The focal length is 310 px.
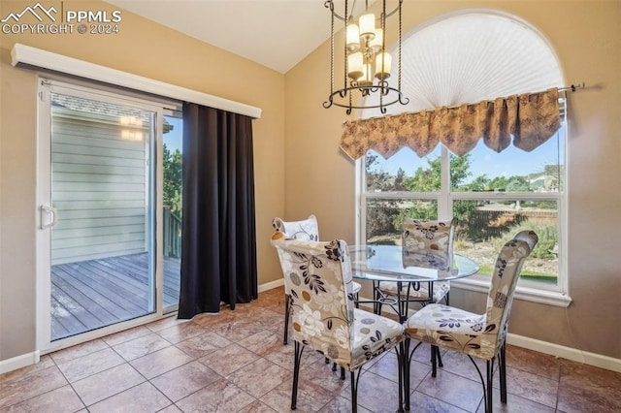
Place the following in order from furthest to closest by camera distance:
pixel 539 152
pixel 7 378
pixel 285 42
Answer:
pixel 285 42
pixel 539 152
pixel 7 378

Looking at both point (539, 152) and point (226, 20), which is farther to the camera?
point (226, 20)

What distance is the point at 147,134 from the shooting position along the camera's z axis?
292 cm

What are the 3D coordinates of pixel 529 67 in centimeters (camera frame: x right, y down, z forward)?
(177, -113, 248)

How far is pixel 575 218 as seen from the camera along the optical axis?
2240 millimetres

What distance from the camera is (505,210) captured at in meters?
2.64

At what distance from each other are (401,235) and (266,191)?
172 centimetres

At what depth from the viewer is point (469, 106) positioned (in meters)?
2.63

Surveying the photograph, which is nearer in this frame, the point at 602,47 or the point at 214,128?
the point at 602,47

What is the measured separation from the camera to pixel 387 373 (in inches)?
82.7

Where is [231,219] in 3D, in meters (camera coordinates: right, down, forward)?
(-0.84, 0.14, 3.26)

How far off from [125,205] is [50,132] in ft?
2.59

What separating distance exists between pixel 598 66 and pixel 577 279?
5.00ft

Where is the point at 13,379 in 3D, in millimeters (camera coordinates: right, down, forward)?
(-1950, 1135, 2006)

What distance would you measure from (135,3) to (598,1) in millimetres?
3510

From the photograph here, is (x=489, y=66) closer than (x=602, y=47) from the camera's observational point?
No

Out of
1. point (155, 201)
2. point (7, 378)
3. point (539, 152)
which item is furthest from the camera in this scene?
point (155, 201)

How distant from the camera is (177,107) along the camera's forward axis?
301cm

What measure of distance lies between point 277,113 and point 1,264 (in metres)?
3.01

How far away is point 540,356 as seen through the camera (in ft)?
7.62

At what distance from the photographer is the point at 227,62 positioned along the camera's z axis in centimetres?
340

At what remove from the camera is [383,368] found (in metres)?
2.16

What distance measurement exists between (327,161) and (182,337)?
2336mm
